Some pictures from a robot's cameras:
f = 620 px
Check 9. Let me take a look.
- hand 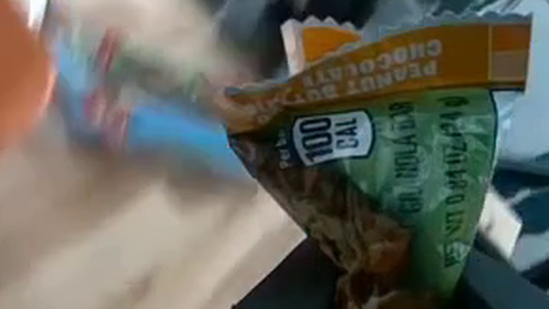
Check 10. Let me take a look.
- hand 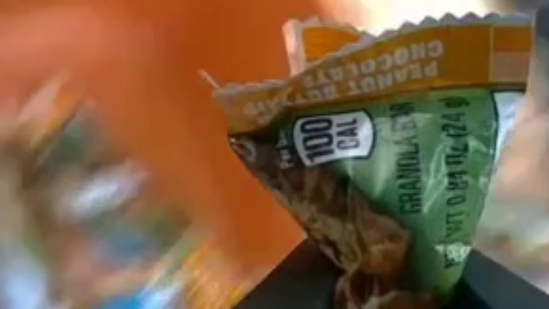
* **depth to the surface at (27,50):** 10.8 in.
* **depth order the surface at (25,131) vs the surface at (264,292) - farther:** The surface at (25,131).
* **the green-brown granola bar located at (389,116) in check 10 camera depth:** 3.1 in.
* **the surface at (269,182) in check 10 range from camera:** 3.4 in.
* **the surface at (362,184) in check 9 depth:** 3.2 in.
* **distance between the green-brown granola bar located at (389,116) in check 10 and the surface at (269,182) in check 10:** 0.8 in.
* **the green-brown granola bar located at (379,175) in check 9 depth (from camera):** 3.2 in.
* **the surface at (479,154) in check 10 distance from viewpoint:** 3.1 in.
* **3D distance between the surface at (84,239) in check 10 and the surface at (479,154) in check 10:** 8.2 in.
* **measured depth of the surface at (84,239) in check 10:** 10.1 in.
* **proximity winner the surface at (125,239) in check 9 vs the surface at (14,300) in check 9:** The surface at (14,300) in check 9.
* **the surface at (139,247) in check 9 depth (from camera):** 17.9 in.
